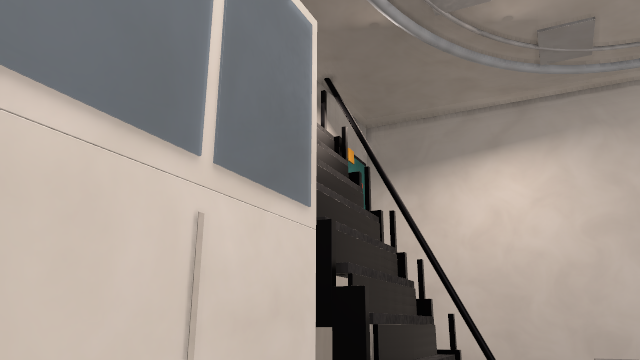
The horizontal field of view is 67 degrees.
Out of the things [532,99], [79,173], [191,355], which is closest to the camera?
[79,173]

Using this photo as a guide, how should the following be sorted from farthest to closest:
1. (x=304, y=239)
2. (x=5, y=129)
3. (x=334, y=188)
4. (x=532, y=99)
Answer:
(x=532, y=99)
(x=334, y=188)
(x=304, y=239)
(x=5, y=129)

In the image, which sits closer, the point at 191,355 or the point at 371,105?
the point at 191,355

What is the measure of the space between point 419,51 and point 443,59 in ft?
0.787

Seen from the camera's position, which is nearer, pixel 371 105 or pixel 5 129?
pixel 5 129

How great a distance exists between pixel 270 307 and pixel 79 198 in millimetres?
516

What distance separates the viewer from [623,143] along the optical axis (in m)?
4.006

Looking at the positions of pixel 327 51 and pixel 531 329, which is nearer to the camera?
pixel 327 51

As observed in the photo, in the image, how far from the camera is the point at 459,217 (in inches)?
174.83

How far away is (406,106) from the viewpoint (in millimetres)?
4597

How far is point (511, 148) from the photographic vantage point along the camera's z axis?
4397 mm

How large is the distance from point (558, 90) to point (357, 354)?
10.874 feet

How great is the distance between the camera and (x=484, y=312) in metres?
4.138

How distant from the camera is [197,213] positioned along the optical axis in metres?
0.870

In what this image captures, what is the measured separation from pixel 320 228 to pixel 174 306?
5.103ft

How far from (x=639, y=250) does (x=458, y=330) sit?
1.555 meters

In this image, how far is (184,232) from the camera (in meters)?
0.833

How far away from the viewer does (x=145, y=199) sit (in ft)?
2.500

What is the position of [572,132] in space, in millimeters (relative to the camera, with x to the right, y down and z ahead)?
(2199, -414, 4203)

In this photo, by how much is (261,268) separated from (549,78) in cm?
381.2

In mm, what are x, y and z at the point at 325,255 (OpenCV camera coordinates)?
(26, 356, 2277)

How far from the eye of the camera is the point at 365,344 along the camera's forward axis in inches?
82.03

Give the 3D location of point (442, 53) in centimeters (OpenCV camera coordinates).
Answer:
(93.9, -96.9, 369.8)
